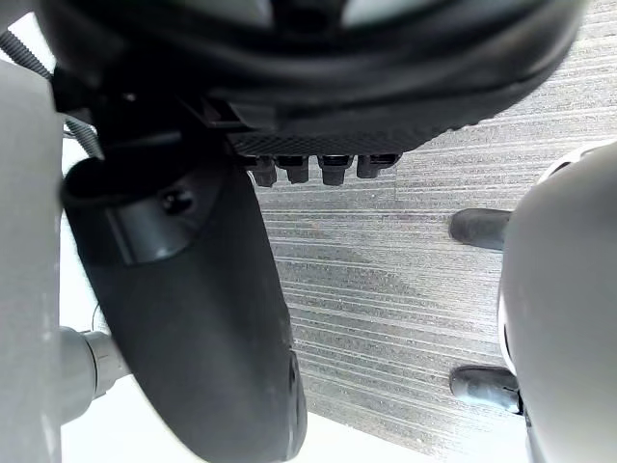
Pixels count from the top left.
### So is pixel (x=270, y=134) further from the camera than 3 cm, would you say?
yes

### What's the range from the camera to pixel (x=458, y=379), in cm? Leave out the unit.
54.4

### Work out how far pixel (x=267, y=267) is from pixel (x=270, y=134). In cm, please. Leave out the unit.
3.0

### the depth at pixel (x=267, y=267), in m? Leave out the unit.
0.070

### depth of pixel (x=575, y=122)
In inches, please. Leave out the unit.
18.0

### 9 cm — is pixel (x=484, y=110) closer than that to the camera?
yes

